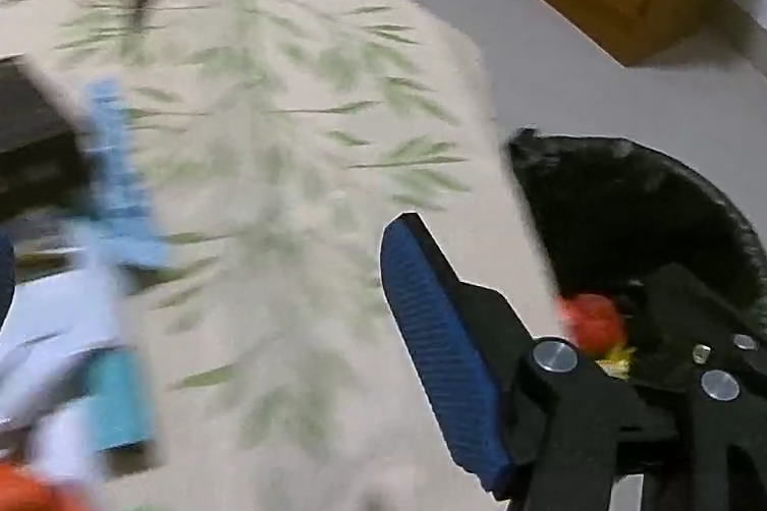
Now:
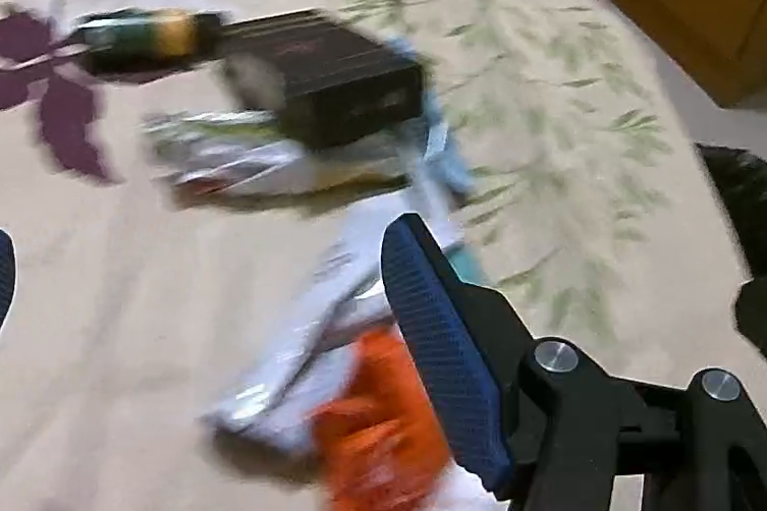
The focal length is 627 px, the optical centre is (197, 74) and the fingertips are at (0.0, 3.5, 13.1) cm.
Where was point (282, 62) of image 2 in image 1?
out of view
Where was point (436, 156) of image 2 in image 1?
[114, 227]
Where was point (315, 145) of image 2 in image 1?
out of view
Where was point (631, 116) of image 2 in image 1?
[414, 145]
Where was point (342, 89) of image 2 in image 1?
out of view
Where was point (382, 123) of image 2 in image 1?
[41, 196]
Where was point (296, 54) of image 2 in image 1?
out of view
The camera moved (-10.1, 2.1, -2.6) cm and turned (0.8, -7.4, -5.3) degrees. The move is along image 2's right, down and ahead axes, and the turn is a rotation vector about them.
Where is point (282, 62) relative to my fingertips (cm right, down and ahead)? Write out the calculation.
Match in image 1: out of view, so can't triangulate
Depth ≈ 24.1 cm
Right of the camera = (x - centre x) * depth / focal length = (282 - 197) * 24.1 / 627 = 3.3 cm
Down from the camera = (y - centre y) * depth / focal length = (62 - 74) * 24.1 / 627 = -0.5 cm
Offset = (right, down, depth) - fingertips = (3.3, -0.5, 24.1) - (0.0, 3.5, 13.1) = (3.3, -4.0, 11.0) cm
Would closing now pinch that exact spot? no
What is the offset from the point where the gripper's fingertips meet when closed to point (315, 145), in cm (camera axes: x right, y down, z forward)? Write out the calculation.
Match in image 1: out of view, so can't triangulate
Depth ≈ 22.5 cm
Right of the camera = (x - centre x) * depth / focal length = (315 - 197) * 22.5 / 627 = 4.2 cm
Down from the camera = (y - centre y) * depth / focal length = (145 - 74) * 22.5 / 627 = 2.5 cm
Offset = (right, down, depth) - fingertips = (4.2, 2.5, 22.5) - (0.0, 3.5, 13.1) = (4.2, -1.0, 9.4) cm
Would closing now pinch that exact spot? no
